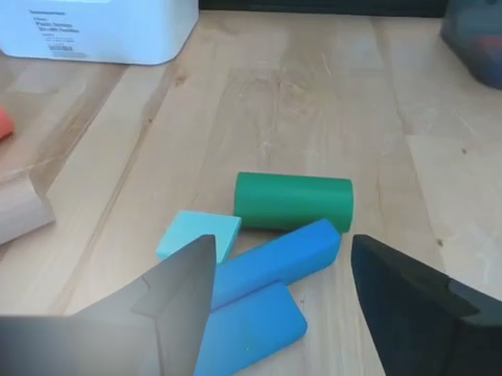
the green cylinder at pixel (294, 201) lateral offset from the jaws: right by 1.1 cm
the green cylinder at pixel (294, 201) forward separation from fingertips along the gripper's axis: 6.5 cm
